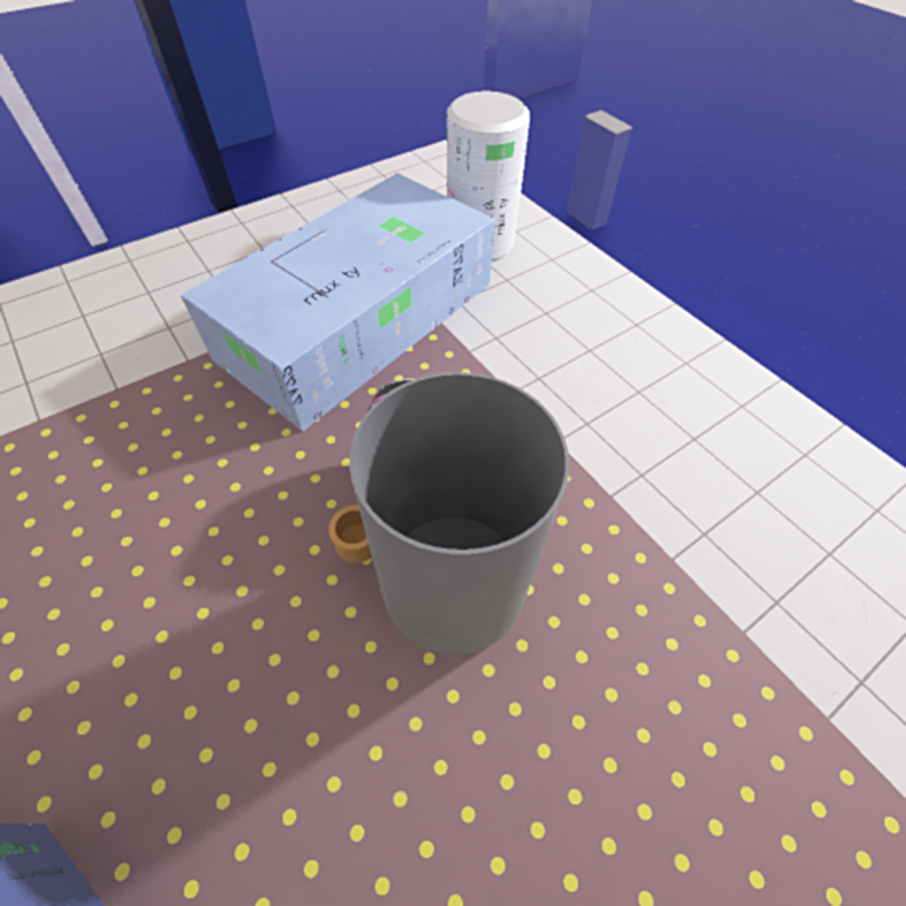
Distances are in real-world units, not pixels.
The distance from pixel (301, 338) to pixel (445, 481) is 0.138 meters.
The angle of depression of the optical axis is 55 deg.
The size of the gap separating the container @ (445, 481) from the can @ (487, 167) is 0.272 meters.
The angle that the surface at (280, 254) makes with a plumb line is 90 deg.
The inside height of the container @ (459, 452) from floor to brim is 0.135 meters.
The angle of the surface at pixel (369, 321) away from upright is 0 deg.
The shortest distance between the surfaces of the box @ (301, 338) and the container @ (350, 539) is 0.084 meters.
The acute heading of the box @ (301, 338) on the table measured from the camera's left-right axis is 50 deg.
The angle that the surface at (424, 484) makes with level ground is 90 deg.
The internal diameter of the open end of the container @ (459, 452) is 0.084 meters.
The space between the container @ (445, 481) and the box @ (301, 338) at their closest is 0.113 meters.
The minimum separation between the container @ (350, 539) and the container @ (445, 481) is 0.008 meters.
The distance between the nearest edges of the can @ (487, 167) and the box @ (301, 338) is 0.014 meters.
